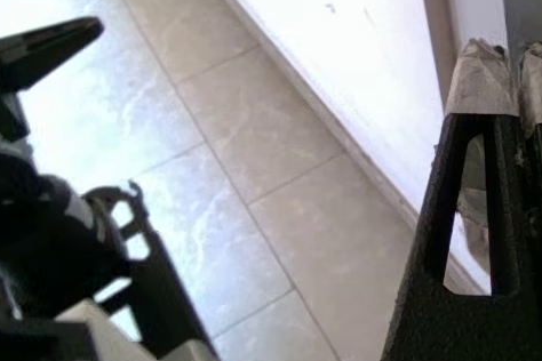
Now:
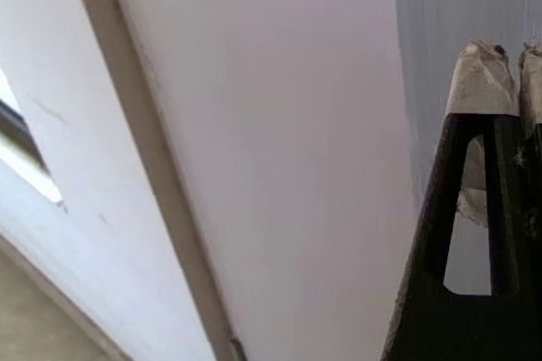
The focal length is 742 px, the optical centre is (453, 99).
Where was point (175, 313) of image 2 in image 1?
[420, 108]
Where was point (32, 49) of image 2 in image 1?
out of view
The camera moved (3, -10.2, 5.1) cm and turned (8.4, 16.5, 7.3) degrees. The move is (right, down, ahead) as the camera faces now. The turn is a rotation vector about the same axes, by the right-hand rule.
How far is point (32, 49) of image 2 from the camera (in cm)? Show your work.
Same point in image 1: out of view, so can't triangulate
Depth: about 91.2 cm
